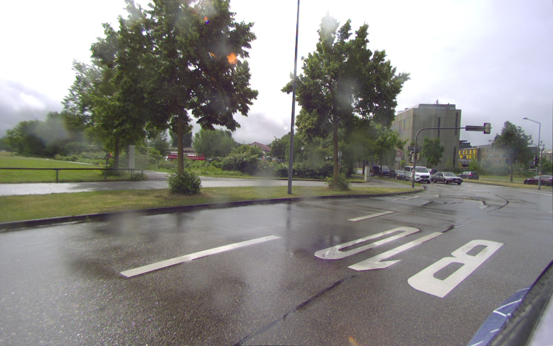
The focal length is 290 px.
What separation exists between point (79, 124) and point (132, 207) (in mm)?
11539

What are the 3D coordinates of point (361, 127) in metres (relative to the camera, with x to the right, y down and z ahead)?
(5.77, -2.68, 18.72)

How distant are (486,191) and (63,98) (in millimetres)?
30818

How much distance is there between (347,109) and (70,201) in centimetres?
1427

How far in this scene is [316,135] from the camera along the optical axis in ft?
55.3

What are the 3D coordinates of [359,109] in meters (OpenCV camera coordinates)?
(5.72, -3.81, 18.96)

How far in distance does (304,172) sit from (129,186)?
19.5 meters

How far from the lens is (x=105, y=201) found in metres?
9.63

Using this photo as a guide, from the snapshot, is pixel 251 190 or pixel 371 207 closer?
pixel 371 207

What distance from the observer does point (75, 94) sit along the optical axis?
17.8 meters

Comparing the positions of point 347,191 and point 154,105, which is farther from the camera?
point 347,191

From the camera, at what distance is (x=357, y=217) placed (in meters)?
8.46

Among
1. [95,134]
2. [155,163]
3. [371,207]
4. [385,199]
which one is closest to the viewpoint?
[371,207]

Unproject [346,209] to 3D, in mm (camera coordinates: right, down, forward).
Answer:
(2608, 1346, 10130)

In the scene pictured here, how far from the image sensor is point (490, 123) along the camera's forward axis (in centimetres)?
2654

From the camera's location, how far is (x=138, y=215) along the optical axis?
7942 millimetres

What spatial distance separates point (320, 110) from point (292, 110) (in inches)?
138

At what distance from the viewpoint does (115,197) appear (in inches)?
407

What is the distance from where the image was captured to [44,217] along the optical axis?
674cm

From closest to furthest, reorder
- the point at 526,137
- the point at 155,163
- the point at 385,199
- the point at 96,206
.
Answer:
1. the point at 96,206
2. the point at 385,199
3. the point at 155,163
4. the point at 526,137

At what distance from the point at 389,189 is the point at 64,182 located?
1916 cm

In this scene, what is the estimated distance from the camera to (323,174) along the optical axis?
31.4m
